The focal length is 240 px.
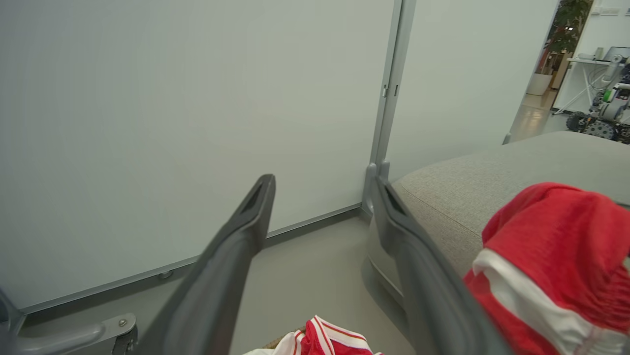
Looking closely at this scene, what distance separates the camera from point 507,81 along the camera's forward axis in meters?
1.06

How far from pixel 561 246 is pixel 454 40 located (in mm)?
892

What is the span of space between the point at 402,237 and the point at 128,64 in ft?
1.69

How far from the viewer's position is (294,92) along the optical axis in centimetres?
57.9

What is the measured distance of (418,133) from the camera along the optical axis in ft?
2.93

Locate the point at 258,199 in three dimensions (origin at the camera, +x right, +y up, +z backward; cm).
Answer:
(-2.2, -1.1, -9.2)

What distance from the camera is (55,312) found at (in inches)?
20.76

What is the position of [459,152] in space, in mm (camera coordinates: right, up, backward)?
(664, 84, -1100)

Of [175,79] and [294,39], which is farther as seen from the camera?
[294,39]

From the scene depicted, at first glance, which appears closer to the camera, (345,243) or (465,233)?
(465,233)

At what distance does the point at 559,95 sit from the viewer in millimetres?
3015

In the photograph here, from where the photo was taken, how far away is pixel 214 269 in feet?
0.22

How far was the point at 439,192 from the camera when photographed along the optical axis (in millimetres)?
480

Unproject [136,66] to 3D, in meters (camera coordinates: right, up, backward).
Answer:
(-0.311, 0.179, -0.405)

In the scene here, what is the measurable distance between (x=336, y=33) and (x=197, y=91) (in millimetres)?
348

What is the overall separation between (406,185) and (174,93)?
0.51 meters

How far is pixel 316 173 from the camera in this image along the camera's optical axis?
2.374 ft

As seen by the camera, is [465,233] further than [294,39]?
No

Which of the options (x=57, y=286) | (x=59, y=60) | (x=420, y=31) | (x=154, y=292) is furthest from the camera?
(x=420, y=31)

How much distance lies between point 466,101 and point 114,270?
1.26m

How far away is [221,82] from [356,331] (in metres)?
0.63

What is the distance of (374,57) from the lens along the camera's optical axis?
65.9cm

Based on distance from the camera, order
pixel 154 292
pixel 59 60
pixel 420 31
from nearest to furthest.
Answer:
pixel 59 60 < pixel 154 292 < pixel 420 31
